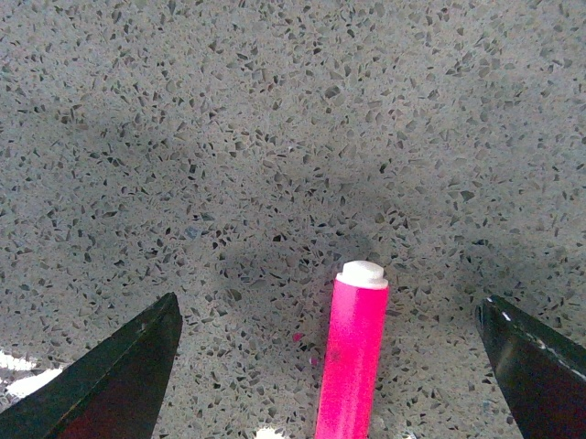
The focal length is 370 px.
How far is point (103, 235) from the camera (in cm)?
11.7
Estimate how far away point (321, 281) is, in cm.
11.3
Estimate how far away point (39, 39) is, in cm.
11.7
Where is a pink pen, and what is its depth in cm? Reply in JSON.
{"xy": [361, 287], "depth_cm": 10.1}
